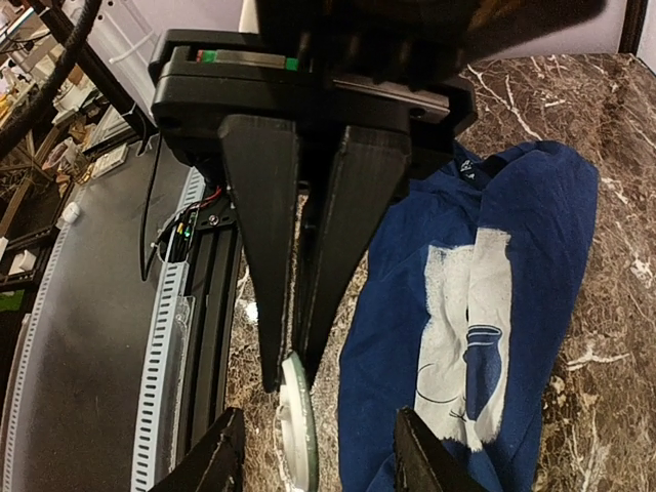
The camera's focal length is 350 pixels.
Give the lateral move that would center the gripper on the clothing seen at <479, 256>.
13.8 cm right
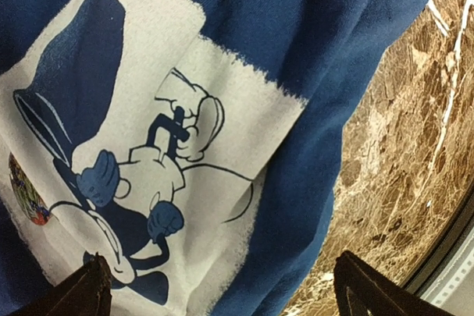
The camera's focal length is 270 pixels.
Give the lateral move that would center the gripper on the clothing seen at <171, 88>.
2.0 cm left
